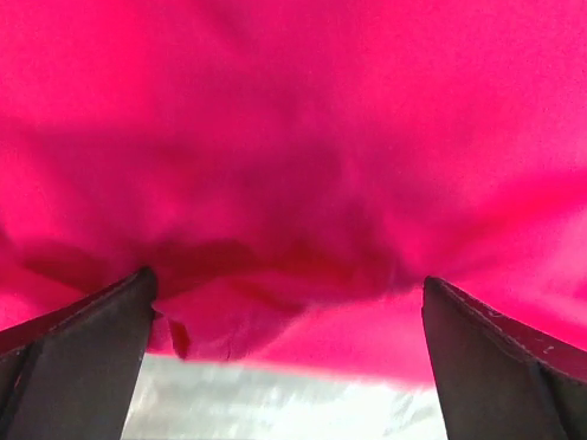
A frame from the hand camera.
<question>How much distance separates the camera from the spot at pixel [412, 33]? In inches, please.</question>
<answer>4.7</answer>
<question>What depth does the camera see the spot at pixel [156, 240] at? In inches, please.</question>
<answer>5.7</answer>
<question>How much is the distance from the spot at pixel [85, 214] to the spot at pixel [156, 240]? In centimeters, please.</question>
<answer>2.2</answer>
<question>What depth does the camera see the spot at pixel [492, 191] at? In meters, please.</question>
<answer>0.153</answer>
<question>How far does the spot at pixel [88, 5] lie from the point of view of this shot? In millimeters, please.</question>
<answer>105</answer>
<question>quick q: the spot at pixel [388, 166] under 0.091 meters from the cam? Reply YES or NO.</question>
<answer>NO</answer>
